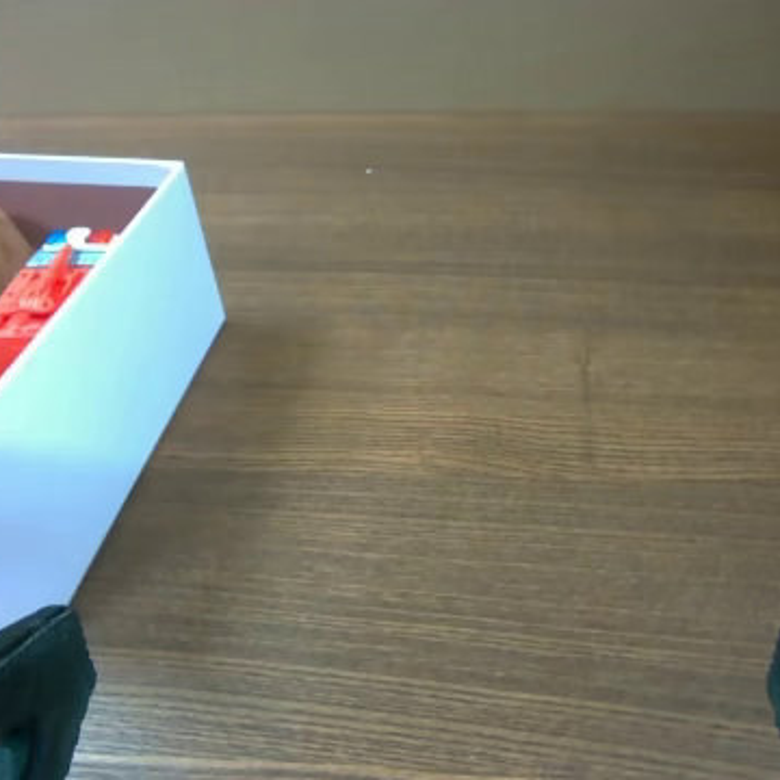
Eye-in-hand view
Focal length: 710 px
sideways offset of the red toy fire truck at 72,250 from fingertips:
157 millimetres left
the red toy fire truck at 72,250 distance from lens:
305 millimetres
